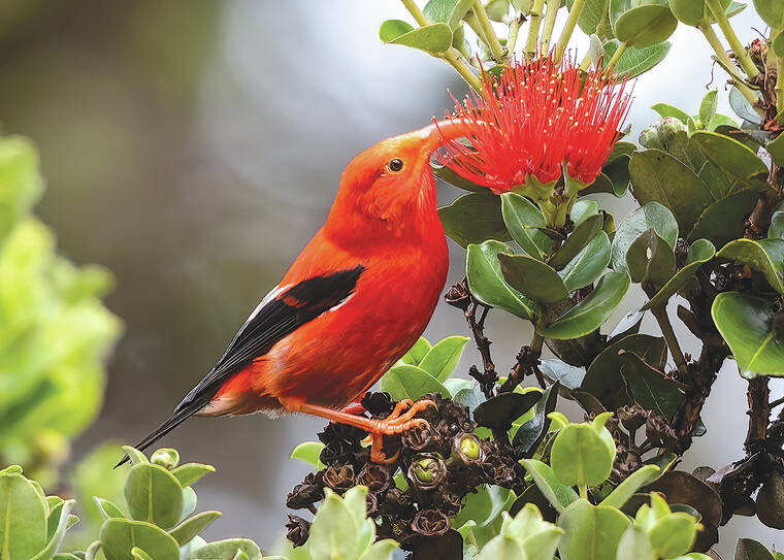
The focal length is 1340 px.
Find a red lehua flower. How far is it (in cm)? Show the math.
Position in the image: (537, 125)
Endpoints: (441, 158), (628, 96)
Span in the image = √((628 - 441)² + (158 - 96)²) = 197 px
Real span ≈ 5.0 cm
Distance = focal length × real span / span in the image = 1340 × 5.0 / 197 = 34.0 cm
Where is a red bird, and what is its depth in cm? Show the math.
Position in the image: (343, 300)
Endpoints: (126, 458), (460, 127)
Span in the image = √((460 - 126)² + (458 - 127)²) = 470 px
Real span ≈ 14.2 cm
Distance = focal length × real span / span in the image = 1340 × 14.2 / 470 = 40.5 cm
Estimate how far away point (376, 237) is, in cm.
40.9
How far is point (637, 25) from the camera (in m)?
0.348
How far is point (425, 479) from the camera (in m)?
0.326
